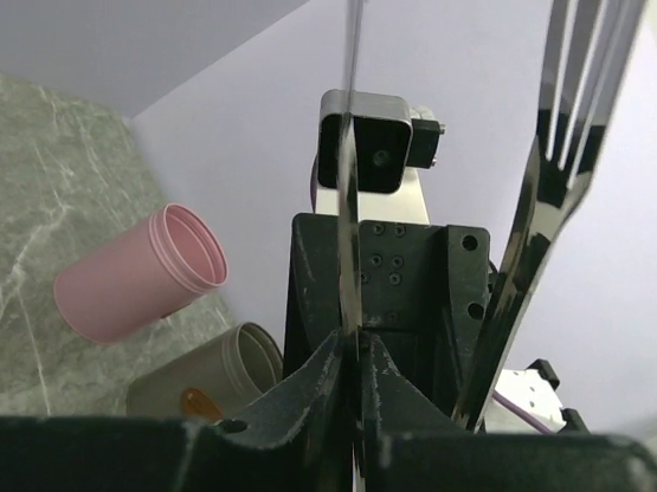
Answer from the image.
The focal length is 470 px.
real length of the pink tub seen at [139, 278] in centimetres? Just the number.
18.6
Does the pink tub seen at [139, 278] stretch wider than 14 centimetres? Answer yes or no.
no
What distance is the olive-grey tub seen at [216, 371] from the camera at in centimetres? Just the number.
49.8
